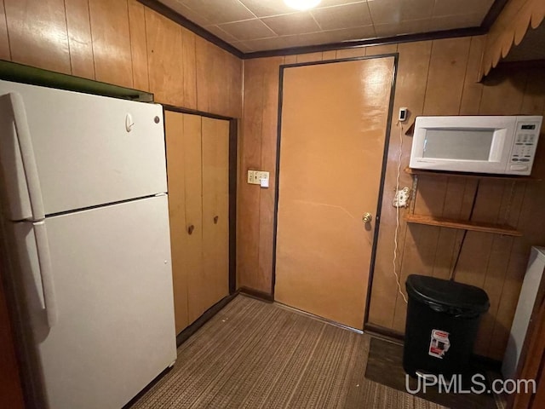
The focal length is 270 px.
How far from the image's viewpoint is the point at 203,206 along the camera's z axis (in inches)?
89.6

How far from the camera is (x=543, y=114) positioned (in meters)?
1.69

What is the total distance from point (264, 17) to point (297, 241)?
1.76m

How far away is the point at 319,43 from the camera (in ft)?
7.08

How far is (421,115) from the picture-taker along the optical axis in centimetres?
196

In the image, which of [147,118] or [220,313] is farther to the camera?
[220,313]

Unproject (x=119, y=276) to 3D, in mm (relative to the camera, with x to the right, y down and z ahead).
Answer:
(-786, 370, 1409)

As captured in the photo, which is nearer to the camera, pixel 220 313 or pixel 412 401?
pixel 412 401

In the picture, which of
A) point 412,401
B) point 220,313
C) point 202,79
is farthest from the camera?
point 220,313

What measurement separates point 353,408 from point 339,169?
165cm

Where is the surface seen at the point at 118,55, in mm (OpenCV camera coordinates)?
(-836, -808, 1491)

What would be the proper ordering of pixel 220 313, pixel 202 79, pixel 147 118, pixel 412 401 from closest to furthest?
pixel 147 118 → pixel 412 401 → pixel 202 79 → pixel 220 313

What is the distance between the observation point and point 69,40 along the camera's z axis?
128 centimetres

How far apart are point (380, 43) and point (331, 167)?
0.95 metres

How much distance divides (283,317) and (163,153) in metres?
1.85

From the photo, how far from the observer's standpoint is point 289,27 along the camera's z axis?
6.29ft

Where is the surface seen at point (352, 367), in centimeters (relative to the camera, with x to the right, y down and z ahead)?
(58, 120, 201)

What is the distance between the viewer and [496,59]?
147 cm

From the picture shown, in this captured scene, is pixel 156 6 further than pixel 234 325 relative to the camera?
No

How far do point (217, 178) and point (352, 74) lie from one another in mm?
1379

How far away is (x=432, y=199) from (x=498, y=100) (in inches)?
28.9

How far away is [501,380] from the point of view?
1893 millimetres

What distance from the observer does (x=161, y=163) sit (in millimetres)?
1590
